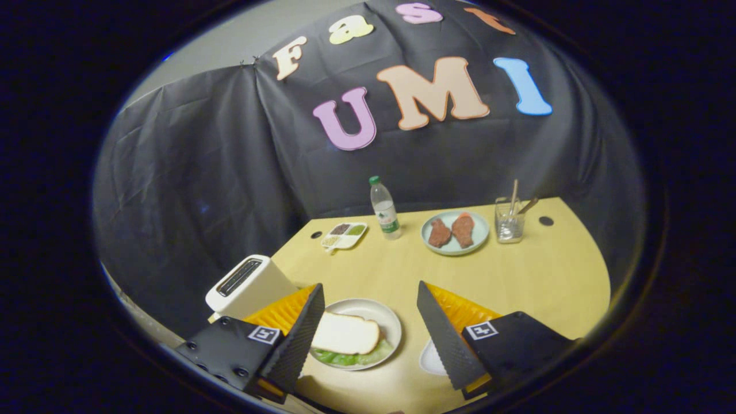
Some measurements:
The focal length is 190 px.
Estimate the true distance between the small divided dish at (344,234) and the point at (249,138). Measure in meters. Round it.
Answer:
~0.82 metres
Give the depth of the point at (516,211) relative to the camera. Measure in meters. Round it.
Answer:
~0.42 metres
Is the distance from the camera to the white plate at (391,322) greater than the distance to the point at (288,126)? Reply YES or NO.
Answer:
NO
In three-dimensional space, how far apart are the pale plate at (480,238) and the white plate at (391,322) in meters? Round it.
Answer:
~0.35 metres
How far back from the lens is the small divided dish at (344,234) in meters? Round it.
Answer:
~0.70 metres
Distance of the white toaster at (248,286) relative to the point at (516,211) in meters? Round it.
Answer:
~0.70 metres
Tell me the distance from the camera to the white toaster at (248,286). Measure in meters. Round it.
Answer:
~0.31 metres
